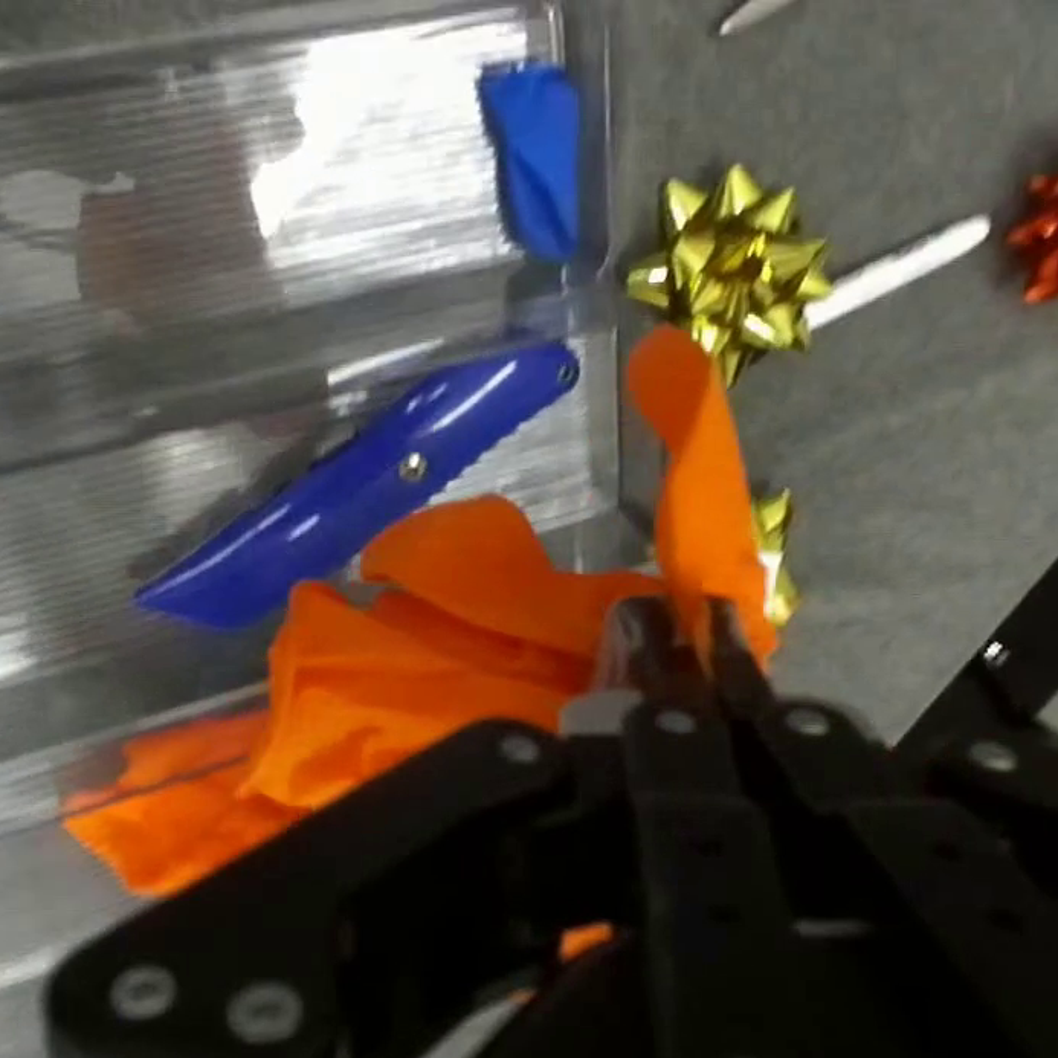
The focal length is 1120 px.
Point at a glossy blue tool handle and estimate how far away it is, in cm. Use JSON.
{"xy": [289, 544], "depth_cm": 31.9}
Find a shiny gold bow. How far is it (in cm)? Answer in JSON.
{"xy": [730, 280], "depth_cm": 36.3}
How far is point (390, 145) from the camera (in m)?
0.318
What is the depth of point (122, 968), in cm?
8.7
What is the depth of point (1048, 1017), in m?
0.075
